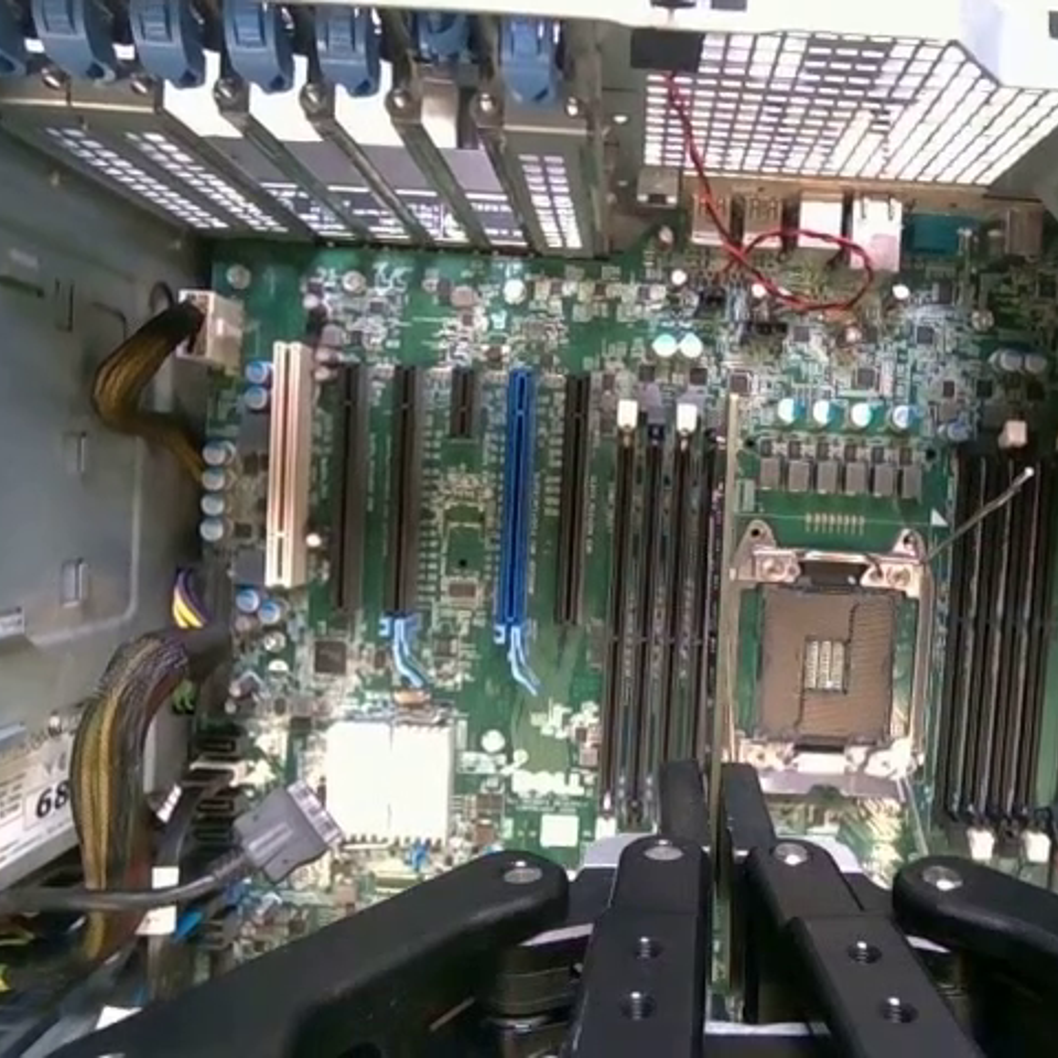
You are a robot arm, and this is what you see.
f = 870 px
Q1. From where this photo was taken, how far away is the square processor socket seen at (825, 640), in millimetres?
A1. About 317 mm.

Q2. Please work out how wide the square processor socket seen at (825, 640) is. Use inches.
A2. I'd estimate 1.9 in.

